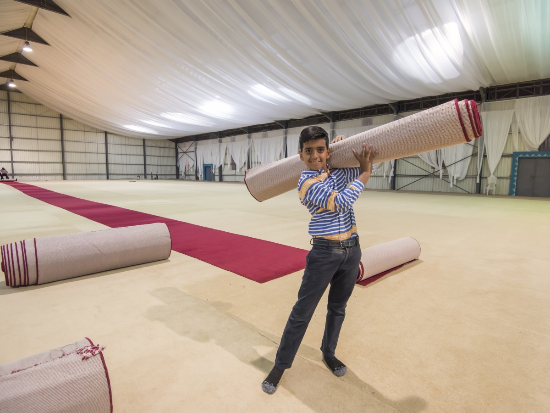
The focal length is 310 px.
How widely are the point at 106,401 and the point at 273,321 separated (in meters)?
1.35

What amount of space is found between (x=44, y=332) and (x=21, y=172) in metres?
32.0

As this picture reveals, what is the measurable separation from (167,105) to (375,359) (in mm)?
19521

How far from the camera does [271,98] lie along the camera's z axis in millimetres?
16257

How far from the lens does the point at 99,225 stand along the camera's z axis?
646 centimetres

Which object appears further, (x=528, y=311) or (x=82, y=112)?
(x=82, y=112)

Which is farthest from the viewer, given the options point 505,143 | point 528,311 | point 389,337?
point 505,143

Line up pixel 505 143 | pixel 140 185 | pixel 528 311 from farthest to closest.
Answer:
1. pixel 140 185
2. pixel 505 143
3. pixel 528 311

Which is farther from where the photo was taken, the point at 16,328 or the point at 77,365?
the point at 16,328

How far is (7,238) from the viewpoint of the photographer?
5294 mm

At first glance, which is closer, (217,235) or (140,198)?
(217,235)

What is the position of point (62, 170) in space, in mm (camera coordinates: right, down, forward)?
(-19387, -3285, 29132)

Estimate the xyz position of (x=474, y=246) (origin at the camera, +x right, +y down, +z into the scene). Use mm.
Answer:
(3108, 624, 4839)

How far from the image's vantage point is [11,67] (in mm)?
21012

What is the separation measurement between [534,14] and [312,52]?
624cm

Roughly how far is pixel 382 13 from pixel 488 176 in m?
11.4

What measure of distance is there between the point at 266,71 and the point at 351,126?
9499 mm

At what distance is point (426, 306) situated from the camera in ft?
9.07

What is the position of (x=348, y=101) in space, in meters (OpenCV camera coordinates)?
(3.86, -5.52, 16.52)

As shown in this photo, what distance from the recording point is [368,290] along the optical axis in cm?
311

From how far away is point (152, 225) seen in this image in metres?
4.10

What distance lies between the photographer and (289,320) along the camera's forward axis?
1.75m

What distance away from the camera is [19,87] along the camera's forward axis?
25431 mm
